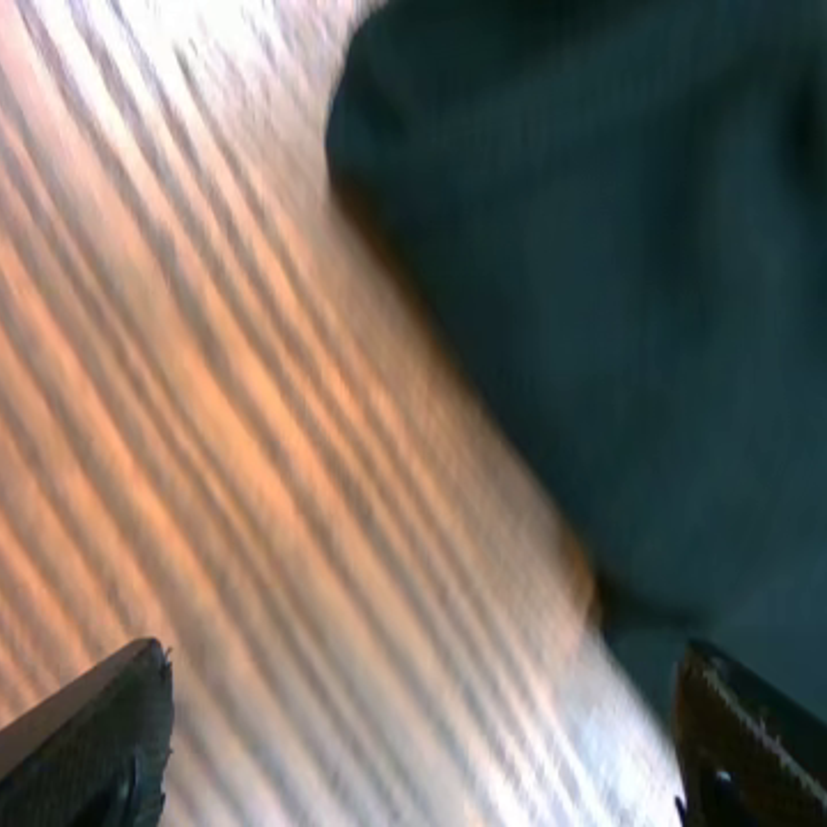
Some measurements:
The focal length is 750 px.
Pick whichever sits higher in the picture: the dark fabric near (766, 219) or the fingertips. the dark fabric near (766, 219)
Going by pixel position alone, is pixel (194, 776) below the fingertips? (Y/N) Y
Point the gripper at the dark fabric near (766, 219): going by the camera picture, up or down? up
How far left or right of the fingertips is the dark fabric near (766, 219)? 6.2 cm right
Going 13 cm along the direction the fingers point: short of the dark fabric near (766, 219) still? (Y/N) N
